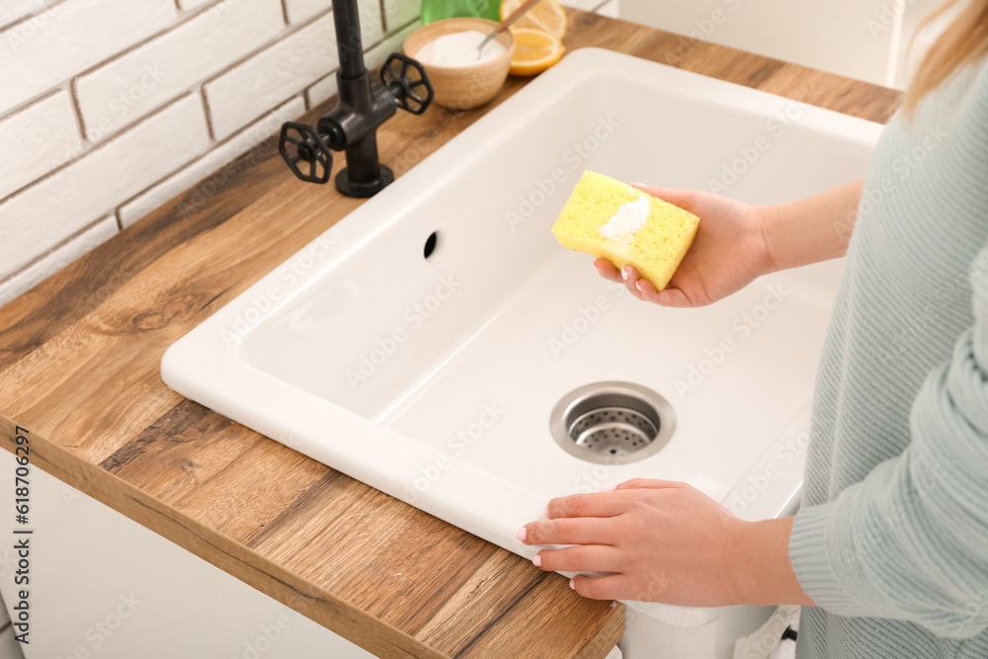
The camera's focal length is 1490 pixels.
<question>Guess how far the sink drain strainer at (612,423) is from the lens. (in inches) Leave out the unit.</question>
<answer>50.6</answer>
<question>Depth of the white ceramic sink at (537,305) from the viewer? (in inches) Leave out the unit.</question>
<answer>55.0</answer>
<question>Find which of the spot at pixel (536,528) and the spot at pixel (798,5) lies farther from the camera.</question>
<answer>spot at pixel (798,5)</answer>
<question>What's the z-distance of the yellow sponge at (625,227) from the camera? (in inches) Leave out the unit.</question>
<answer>46.0</answer>
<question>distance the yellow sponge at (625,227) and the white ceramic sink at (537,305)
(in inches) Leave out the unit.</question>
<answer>9.6</answer>
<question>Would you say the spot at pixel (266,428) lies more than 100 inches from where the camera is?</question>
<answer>No</answer>
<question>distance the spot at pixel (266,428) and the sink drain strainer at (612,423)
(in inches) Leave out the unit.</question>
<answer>13.7</answer>
